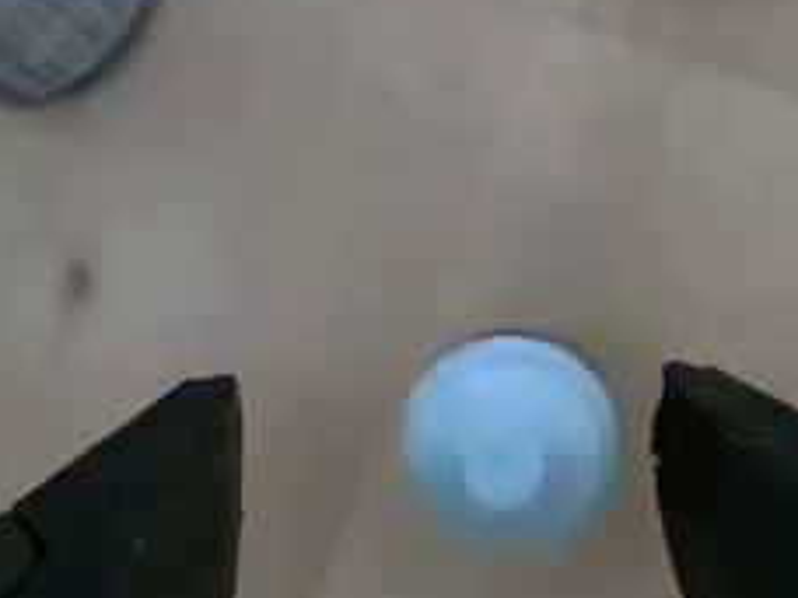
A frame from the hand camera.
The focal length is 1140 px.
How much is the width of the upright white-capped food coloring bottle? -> 1.7 cm
